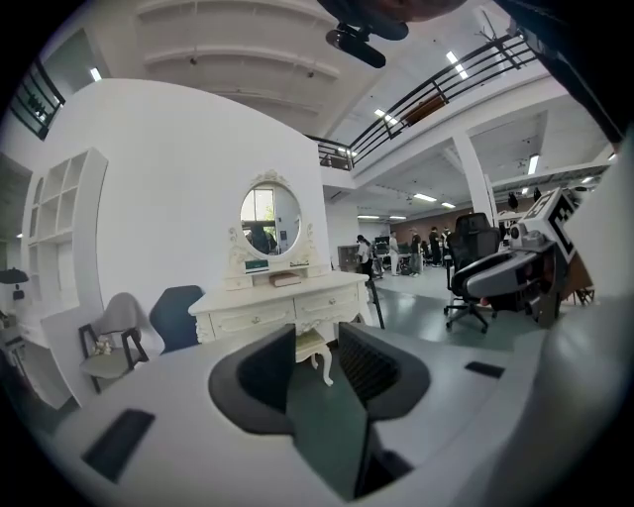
Would the spot at (409, 154) be farther from the viewpoint than the spot at (307, 117)?
no
Would the spot at (339, 189) be farther from the viewpoint than the spot at (395, 308)?
yes
Would the spot at (337, 160) be farther from the viewpoint than the spot at (297, 267)?
yes
Is the spot at (284, 262) less than 0.8 m from the camera?
no
